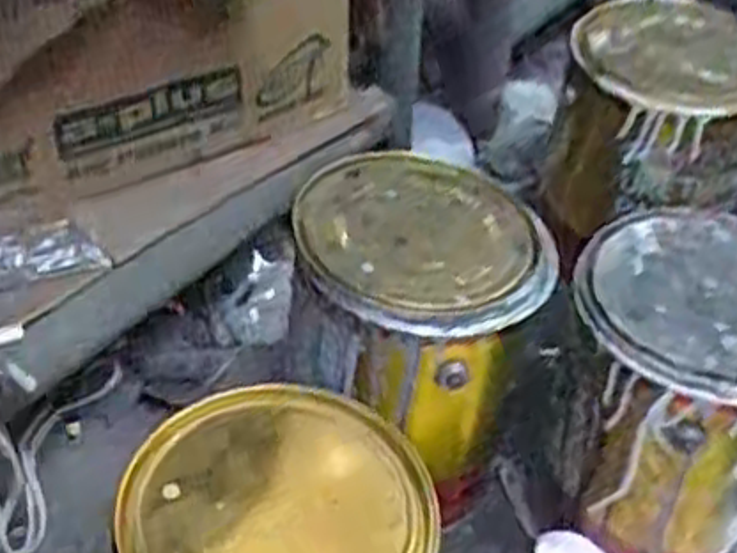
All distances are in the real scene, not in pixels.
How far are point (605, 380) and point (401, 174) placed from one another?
0.19 m

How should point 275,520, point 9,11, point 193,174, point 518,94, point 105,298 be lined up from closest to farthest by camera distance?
point 275,520, point 9,11, point 105,298, point 193,174, point 518,94

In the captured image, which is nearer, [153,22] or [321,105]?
[153,22]

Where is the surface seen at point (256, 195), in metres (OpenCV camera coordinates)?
(-0.084, -0.060, 0.828)

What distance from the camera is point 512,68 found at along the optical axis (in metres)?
1.12

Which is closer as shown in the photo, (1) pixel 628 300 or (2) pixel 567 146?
(1) pixel 628 300

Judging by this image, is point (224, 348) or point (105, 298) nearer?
point (105, 298)

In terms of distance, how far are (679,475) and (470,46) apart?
0.52 metres

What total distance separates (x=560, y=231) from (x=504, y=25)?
0.21 metres

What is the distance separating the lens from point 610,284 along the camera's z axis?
27.11 inches

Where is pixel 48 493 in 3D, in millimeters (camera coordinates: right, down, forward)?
(-230, 157, 792)

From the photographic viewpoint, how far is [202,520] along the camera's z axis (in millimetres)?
560

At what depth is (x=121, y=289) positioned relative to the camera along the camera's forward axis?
0.75m

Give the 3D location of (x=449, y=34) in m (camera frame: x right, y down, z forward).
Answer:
(0.073, -0.221, 1.022)

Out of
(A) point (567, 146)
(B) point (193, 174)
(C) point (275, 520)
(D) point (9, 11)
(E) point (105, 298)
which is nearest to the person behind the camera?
(C) point (275, 520)

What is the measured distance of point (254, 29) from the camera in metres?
0.81

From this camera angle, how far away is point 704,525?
0.69m

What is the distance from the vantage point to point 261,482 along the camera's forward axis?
1.880 feet

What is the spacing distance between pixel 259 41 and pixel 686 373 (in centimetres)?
38.8

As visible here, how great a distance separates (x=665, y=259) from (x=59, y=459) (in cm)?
45.0

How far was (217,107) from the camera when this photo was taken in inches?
31.99

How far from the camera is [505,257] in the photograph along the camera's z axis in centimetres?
70.0

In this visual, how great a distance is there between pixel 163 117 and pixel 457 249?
0.786 ft
